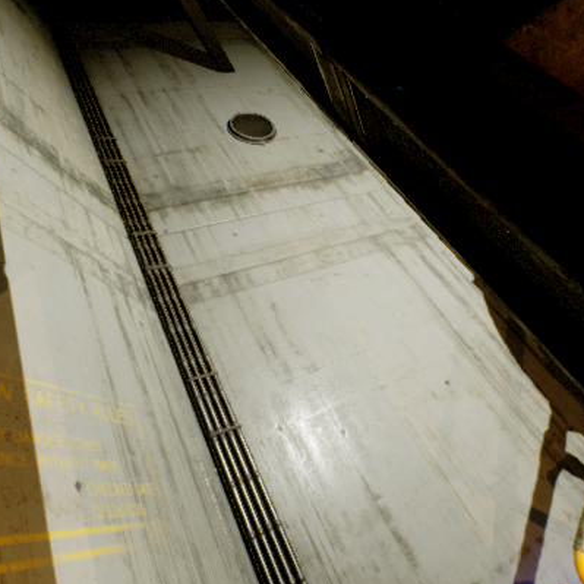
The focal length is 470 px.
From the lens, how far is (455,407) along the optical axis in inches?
207

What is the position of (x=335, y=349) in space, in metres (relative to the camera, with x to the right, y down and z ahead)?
(0.47, 0.59, 5.35)

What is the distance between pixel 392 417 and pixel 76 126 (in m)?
5.51

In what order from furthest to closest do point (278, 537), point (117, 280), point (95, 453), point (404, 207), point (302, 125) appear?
point (302, 125) → point (404, 207) → point (117, 280) → point (278, 537) → point (95, 453)

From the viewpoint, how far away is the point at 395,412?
5070 mm

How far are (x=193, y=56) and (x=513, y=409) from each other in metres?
7.99

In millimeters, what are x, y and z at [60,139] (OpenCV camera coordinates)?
(-2797, -1842, 5285)

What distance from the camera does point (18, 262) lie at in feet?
10.4

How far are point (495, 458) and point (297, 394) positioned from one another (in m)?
2.03

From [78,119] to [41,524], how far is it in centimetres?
587

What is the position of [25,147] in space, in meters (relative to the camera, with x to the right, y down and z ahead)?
(-2.61, -1.42, 4.27)

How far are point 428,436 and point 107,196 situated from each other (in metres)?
4.56

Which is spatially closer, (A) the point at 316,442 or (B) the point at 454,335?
(A) the point at 316,442

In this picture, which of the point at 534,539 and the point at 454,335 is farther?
the point at 454,335

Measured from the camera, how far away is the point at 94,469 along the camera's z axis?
2.80 meters

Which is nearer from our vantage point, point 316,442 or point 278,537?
point 278,537

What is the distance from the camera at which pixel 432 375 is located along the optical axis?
5.44 meters

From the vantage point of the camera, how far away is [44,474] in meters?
2.42

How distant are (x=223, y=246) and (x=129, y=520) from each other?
3546 millimetres

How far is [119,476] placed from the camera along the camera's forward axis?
9.76 feet

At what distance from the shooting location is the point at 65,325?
329 cm

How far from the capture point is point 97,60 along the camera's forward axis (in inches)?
308

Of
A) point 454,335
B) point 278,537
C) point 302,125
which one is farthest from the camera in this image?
point 302,125
